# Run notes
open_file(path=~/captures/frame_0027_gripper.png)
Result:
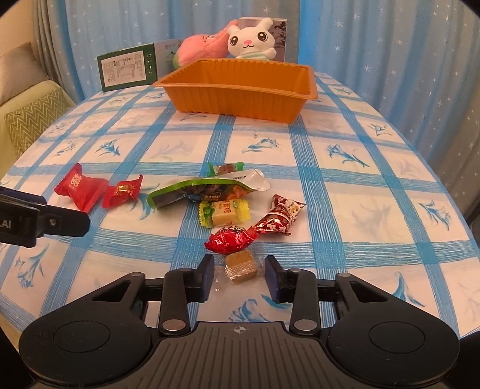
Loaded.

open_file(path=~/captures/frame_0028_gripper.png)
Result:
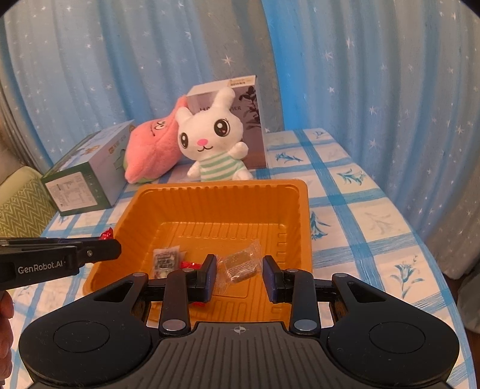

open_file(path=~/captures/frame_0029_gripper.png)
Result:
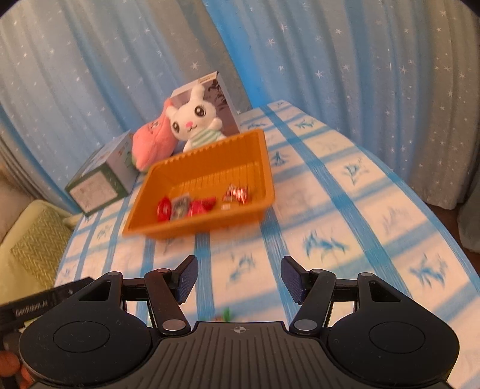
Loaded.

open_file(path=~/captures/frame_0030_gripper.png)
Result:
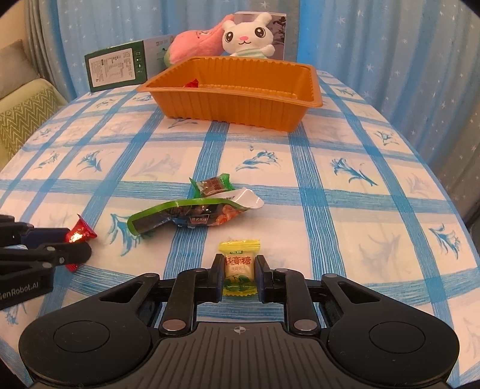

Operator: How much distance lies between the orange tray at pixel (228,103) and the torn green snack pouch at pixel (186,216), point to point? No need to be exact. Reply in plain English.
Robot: 19 centimeters
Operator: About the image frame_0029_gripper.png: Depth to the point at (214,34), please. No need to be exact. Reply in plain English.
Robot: Somewhere near 56 centimeters.
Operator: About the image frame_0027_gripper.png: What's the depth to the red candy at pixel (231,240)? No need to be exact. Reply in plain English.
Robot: Depth: 17 centimeters.
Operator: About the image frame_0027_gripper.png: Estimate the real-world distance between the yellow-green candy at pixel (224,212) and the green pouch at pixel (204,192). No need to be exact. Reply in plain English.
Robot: They're about 3 centimeters apart.
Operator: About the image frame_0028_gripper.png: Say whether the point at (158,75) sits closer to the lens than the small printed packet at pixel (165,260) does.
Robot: no
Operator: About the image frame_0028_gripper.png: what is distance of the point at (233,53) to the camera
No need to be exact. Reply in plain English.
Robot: That's 46 centimeters.
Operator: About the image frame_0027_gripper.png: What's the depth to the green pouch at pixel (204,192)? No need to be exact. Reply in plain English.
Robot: Estimated at 20 centimeters.
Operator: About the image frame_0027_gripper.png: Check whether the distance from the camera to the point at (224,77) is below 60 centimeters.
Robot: yes
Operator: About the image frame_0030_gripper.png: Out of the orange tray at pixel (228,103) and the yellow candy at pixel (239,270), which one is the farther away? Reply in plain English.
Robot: The orange tray is deeper.
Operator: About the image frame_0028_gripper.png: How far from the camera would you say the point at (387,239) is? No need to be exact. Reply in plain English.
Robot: Approximately 28 centimeters.
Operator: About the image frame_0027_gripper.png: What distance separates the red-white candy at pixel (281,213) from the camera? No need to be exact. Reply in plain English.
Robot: The depth is 19 centimeters.
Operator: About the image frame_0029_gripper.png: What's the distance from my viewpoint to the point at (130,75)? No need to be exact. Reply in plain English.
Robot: The camera is 66 centimeters from the point at (130,75).
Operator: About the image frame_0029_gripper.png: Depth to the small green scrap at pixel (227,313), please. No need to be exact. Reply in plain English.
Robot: 25 centimeters, roughly.
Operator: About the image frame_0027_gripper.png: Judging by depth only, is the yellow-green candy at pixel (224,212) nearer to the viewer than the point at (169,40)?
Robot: yes
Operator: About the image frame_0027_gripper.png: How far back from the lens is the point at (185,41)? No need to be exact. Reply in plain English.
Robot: Estimated at 54 centimeters.
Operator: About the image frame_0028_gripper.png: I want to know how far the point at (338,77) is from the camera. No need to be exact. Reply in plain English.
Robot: The camera is 48 centimeters from the point at (338,77).
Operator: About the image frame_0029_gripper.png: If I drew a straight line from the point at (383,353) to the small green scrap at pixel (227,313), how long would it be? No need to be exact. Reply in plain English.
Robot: I'd say 24 centimeters.
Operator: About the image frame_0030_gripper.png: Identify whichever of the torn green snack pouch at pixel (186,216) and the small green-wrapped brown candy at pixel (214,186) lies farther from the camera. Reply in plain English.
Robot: I'd go with the small green-wrapped brown candy.
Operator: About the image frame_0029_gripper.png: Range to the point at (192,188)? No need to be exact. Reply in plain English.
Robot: Close to 48 centimeters.
